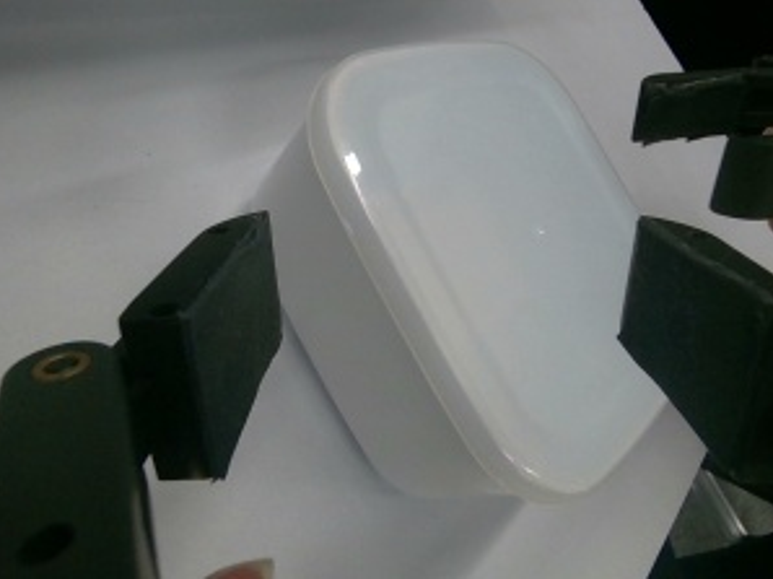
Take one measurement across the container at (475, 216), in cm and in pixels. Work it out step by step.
Actual size: about 12.1 cm
Opposite edges: (401, 47), (526, 500)
Size in pixels = sqrt((526 - 401)^2 + (500 - 47)^2) = 470 px
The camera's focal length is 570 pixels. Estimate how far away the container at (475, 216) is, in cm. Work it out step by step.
Distance from the camera = focal length * actual size / size in pixels = 570 * 12.1 / 470 = 14.7 cm
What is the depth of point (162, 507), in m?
0.137
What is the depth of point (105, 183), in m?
0.159
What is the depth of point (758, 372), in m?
0.077
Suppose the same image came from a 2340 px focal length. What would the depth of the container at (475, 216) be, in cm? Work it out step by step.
Distance from the camera = focal length * actual size / size in pixels = 2340 * 12.1 / 470 = 60.2 cm
